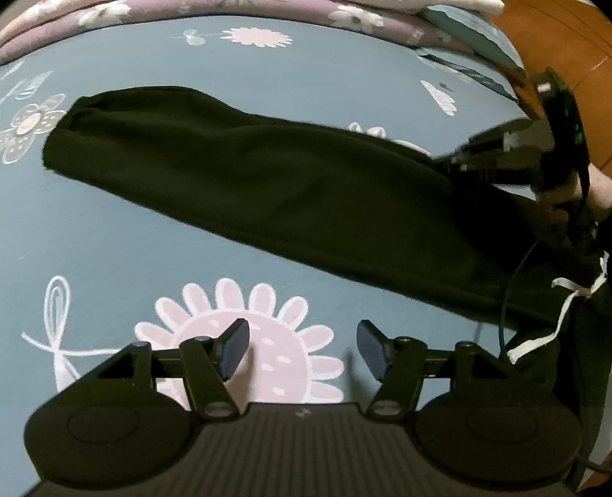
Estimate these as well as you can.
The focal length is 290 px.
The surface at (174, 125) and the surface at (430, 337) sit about 31.6 centimeters from each other.
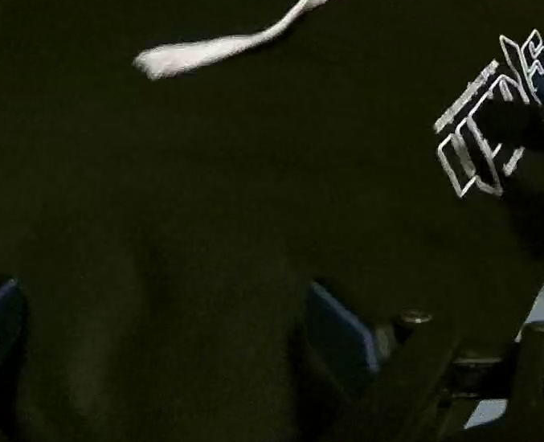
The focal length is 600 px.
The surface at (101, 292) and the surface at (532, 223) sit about 20.0 centimeters from each other.
